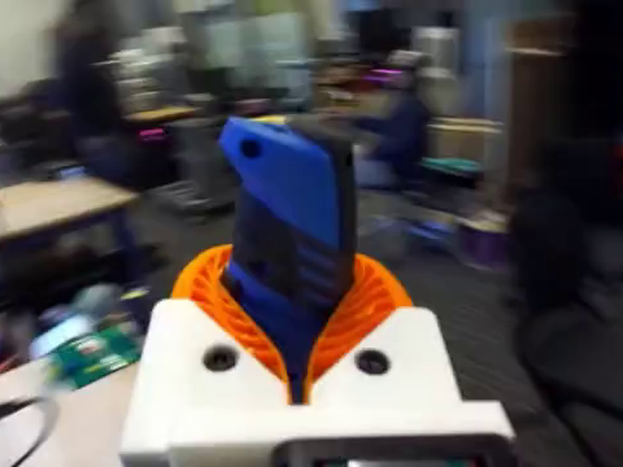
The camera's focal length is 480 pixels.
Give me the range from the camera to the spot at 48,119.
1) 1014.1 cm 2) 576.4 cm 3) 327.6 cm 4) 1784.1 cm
2)
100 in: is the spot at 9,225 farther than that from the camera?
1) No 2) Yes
1)
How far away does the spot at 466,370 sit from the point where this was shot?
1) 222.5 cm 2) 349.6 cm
1)
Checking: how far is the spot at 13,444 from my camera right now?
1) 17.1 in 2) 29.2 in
2)
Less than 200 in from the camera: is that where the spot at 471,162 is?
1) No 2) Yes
2)
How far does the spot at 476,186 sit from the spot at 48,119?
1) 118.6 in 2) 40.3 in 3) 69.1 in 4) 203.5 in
4)
